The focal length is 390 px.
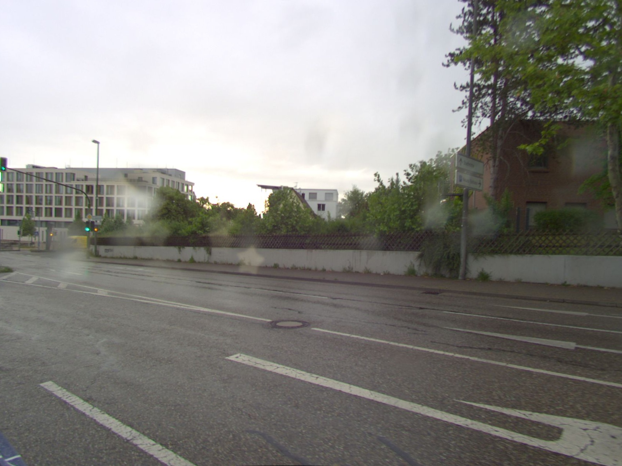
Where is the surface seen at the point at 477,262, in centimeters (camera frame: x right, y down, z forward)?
(559, 96, 1344)

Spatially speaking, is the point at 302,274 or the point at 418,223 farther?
the point at 302,274

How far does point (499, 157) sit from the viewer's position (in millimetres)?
22338

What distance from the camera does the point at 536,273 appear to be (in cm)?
1241

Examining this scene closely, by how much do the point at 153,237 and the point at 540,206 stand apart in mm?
27175

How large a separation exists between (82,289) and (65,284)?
7.28ft

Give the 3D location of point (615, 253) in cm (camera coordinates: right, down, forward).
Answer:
(854, 56, 1144)

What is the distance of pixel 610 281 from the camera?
446 inches

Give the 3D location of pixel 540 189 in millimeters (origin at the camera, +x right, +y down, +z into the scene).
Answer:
(14683, -2728, 25833)

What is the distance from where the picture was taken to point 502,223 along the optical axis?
14572mm

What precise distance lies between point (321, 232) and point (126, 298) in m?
10.8

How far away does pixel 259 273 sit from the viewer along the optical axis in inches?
702

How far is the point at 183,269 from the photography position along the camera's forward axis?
20446 millimetres

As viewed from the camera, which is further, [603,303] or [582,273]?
[582,273]

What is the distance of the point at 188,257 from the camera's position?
79.2 ft

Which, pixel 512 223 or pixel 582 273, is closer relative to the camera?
pixel 582 273

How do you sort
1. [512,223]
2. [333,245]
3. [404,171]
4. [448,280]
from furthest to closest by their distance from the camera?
[333,245] > [404,171] > [512,223] > [448,280]

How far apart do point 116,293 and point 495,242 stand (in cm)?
1199

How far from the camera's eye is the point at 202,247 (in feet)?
76.4

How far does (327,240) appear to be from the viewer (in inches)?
734

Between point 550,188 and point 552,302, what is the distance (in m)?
19.1

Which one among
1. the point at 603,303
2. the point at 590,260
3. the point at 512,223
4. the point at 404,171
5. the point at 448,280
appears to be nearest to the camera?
the point at 603,303

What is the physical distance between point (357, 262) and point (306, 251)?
118 inches
